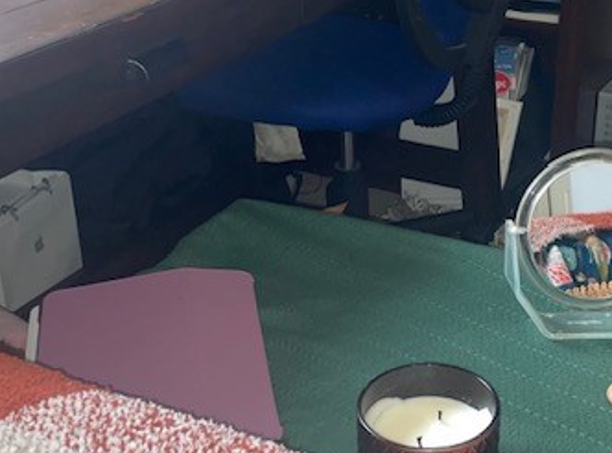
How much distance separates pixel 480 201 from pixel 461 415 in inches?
43.2

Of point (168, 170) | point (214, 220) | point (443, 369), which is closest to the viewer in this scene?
point (443, 369)

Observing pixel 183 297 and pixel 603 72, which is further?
pixel 603 72

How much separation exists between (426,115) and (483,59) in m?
0.14

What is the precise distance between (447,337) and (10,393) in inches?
25.5

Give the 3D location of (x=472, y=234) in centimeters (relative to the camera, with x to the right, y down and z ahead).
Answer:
(30, 1, 206)

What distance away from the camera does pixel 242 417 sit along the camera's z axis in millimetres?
1157

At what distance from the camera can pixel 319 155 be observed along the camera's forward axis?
2.56 metres

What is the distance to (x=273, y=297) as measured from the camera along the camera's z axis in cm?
137

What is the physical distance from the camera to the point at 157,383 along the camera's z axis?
1.23 m

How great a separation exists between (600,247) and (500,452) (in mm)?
313

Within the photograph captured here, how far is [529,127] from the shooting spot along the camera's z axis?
242 cm

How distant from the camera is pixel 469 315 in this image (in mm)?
1273

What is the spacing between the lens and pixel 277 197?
2.52 m

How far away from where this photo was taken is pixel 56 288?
79.5 inches

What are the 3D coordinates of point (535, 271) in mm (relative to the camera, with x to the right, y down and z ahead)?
(251, 49, 1251)

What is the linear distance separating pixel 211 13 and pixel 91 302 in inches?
14.2

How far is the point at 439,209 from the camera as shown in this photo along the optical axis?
249 cm

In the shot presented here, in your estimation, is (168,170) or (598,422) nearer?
(598,422)

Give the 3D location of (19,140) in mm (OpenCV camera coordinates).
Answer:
(-272, -81, 1103)

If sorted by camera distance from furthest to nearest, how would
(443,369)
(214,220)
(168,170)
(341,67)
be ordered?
1. (168,170)
2. (341,67)
3. (214,220)
4. (443,369)

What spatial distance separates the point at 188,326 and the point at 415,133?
48.6 inches

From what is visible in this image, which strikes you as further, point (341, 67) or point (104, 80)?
point (341, 67)
